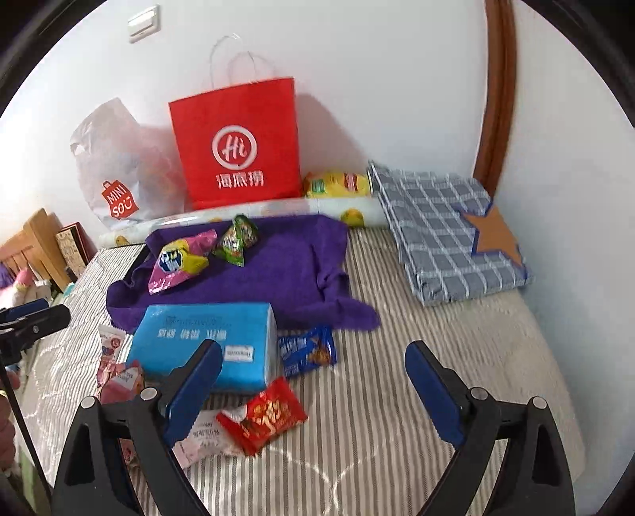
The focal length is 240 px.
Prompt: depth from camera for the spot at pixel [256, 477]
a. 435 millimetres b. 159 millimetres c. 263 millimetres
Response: b. 159 millimetres

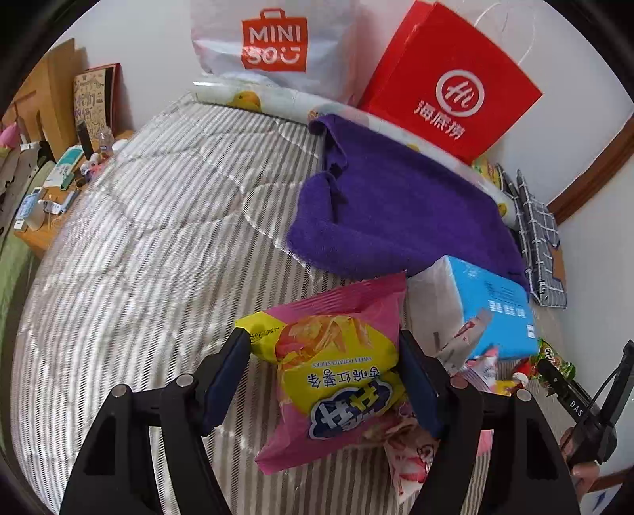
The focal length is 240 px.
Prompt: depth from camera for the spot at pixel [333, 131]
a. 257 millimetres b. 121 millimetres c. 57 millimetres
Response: a. 257 millimetres

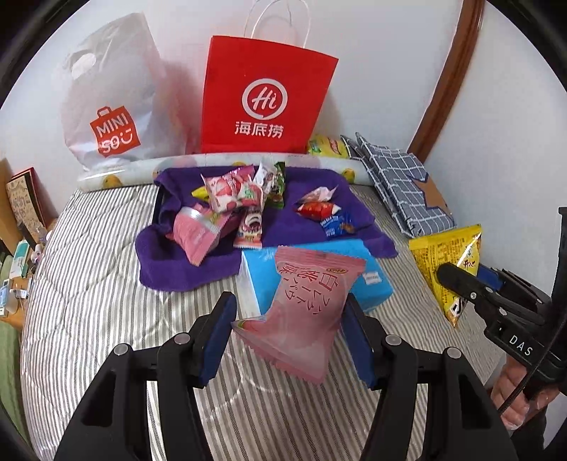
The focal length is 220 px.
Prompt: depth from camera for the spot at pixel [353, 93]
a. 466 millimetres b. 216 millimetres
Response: a. 466 millimetres

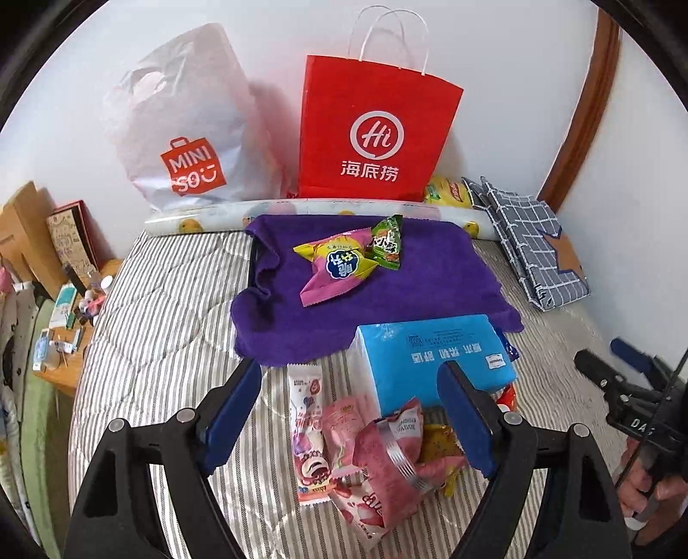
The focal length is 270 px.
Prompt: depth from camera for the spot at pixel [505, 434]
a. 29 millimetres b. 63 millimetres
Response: b. 63 millimetres

